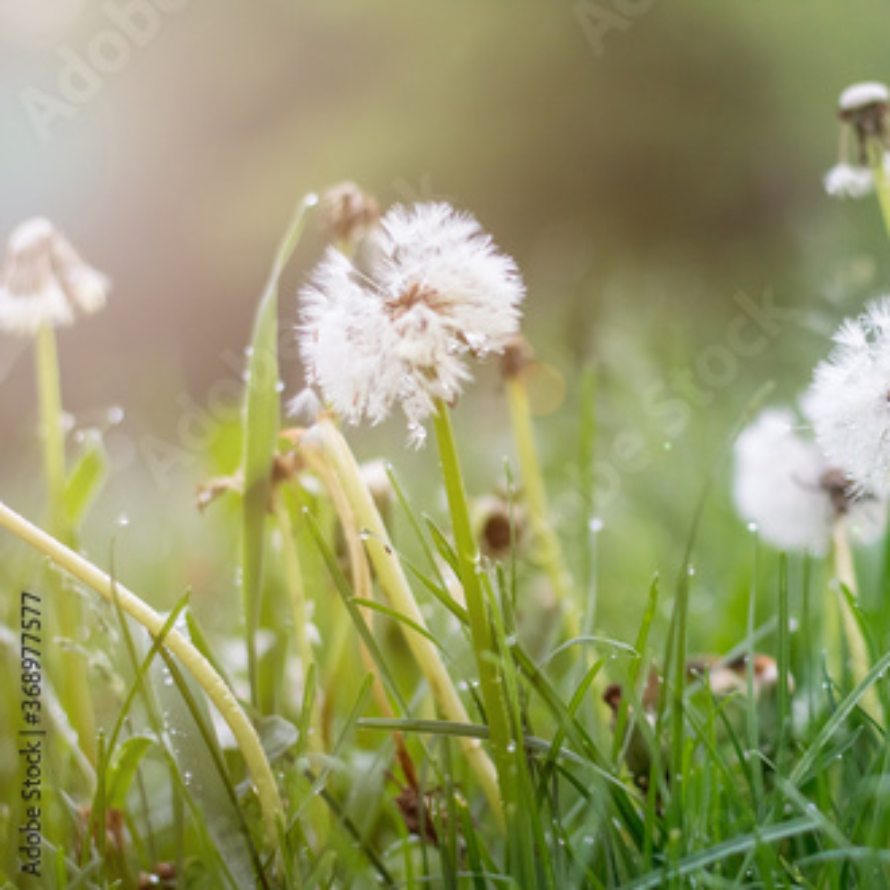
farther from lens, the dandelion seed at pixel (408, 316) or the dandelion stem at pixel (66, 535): The dandelion stem.
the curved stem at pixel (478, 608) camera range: 0.428 m.
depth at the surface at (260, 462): 0.466 m.
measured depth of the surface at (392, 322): 0.415 m.
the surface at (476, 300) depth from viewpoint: 0.418 m.
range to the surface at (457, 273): 0.418 m.
